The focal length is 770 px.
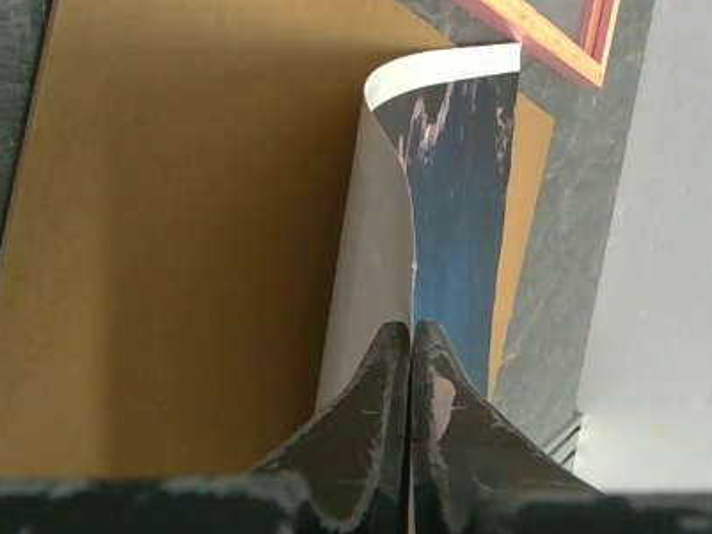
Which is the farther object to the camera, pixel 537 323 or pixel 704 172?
pixel 704 172

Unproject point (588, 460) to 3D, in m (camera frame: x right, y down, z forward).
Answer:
(0.265, 0.220, 0.859)

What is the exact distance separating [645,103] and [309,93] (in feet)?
1.960

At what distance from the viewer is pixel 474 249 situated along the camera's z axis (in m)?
0.468

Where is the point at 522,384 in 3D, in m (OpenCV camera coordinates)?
(0.141, 0.098, 0.641)

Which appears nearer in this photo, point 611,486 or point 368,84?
point 368,84

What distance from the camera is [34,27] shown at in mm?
203

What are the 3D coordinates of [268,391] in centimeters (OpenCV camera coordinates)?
(-3.5, 5.1, 32.2)

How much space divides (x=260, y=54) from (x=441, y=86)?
0.137 m

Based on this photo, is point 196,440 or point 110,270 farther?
point 196,440

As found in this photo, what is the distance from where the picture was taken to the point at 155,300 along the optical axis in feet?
0.843

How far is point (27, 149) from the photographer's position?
8.09 inches

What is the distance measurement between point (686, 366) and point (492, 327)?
0.365 metres

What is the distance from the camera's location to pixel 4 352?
21.5cm

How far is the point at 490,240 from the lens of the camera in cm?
48.7

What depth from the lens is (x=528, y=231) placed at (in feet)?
1.793

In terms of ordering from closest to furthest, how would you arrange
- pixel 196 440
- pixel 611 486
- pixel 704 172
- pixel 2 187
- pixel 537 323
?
1. pixel 2 187
2. pixel 196 440
3. pixel 537 323
4. pixel 704 172
5. pixel 611 486

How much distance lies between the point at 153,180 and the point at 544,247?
16.49 inches

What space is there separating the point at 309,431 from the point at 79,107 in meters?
0.154

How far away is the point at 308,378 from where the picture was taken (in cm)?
34.6

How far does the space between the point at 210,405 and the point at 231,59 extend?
0.415ft

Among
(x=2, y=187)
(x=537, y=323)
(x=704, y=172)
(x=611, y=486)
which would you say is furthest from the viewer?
(x=611, y=486)

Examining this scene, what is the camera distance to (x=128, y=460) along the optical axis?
265 millimetres
